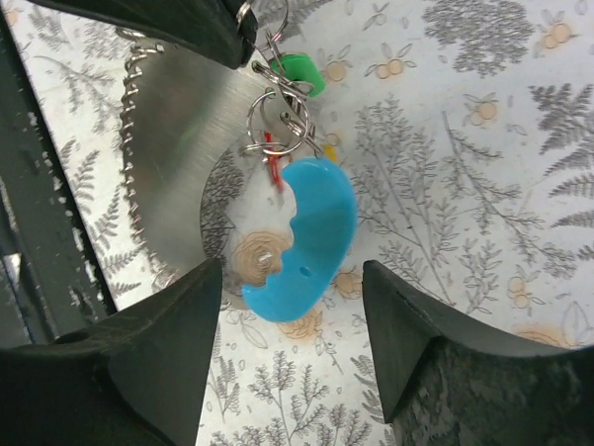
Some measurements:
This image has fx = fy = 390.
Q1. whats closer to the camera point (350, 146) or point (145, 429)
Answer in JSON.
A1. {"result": "point (145, 429)"}

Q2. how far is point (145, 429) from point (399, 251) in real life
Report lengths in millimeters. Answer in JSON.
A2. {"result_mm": 186}

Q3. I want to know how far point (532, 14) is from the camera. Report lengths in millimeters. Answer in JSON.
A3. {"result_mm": 225}

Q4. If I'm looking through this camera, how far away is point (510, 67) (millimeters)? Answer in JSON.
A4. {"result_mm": 227}

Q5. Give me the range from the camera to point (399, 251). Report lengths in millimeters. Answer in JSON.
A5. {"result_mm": 236}

